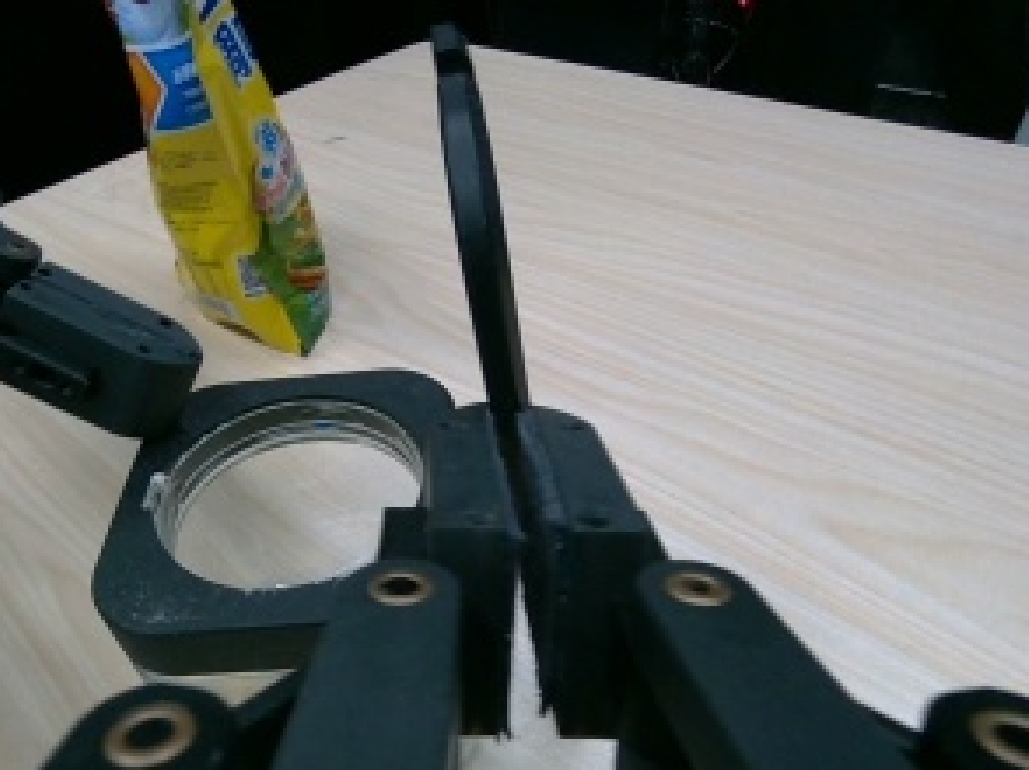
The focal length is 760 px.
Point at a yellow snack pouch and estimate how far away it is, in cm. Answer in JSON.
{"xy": [232, 173], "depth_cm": 28.3}
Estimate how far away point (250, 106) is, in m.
0.285
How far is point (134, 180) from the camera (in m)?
0.498
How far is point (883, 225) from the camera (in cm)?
38.7
